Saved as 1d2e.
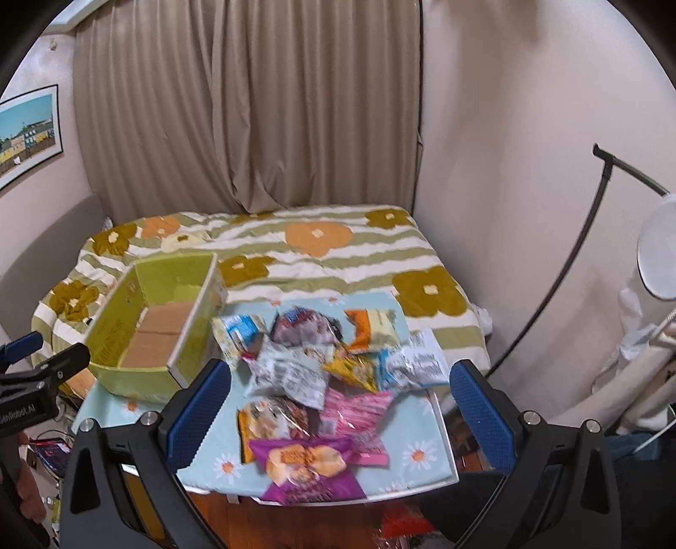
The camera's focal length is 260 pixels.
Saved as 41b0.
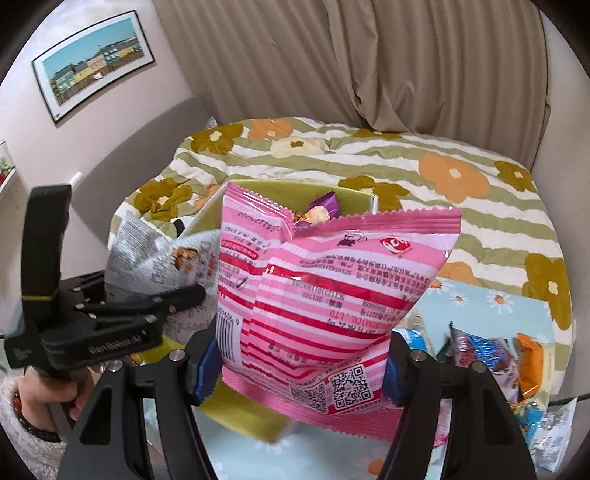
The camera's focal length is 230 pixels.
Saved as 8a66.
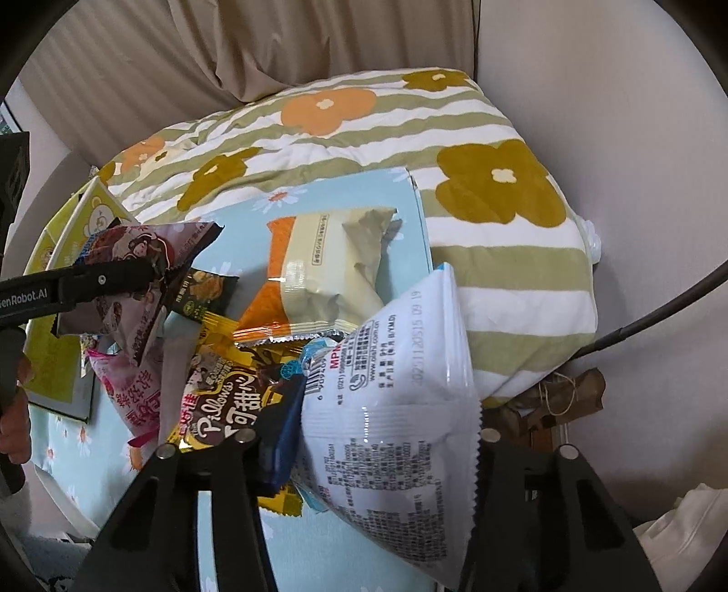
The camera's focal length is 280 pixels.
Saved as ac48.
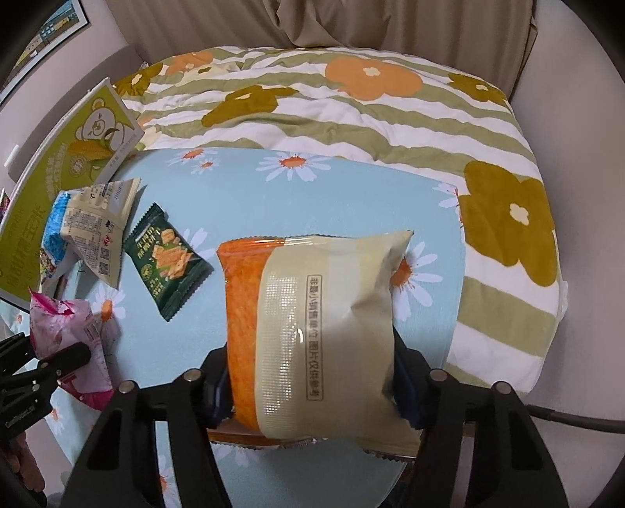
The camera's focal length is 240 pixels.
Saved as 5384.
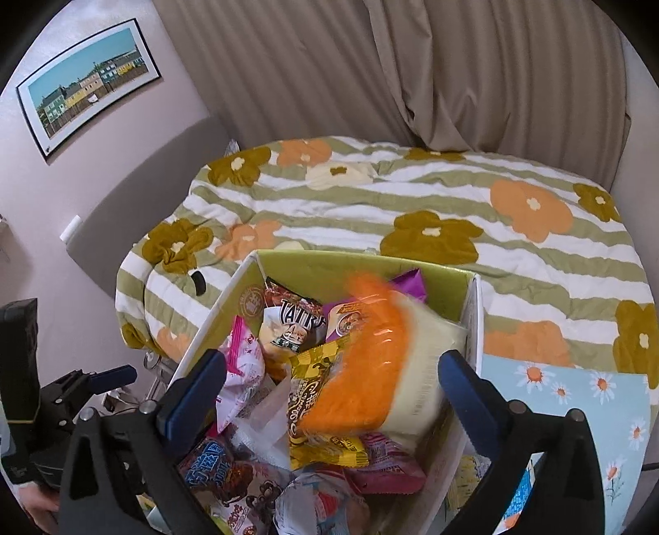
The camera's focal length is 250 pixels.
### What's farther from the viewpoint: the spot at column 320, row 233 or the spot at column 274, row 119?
the spot at column 274, row 119

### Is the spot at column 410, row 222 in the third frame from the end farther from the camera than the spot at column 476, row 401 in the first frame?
yes

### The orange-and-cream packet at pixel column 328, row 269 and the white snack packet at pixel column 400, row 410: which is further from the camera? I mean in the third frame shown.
the orange-and-cream packet

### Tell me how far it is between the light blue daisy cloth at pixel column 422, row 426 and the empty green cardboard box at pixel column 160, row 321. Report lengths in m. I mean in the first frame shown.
roughly 0.546m

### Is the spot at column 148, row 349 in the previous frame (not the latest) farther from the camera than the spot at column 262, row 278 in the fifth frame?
no

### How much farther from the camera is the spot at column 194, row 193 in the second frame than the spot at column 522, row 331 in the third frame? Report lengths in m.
0.462m

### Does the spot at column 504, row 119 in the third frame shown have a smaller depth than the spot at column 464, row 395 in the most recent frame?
no

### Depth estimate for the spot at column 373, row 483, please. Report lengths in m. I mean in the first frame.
roughly 0.248m

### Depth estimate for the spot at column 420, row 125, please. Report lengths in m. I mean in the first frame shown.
roughly 1.091m

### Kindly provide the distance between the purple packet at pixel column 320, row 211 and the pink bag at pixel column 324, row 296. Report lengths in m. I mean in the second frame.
roughly 0.198m

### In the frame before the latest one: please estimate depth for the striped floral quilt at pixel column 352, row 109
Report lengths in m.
roughly 0.413m

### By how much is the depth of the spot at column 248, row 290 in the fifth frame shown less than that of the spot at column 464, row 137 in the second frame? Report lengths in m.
0.506m

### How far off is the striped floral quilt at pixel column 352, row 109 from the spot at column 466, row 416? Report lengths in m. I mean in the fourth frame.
roughly 0.517m

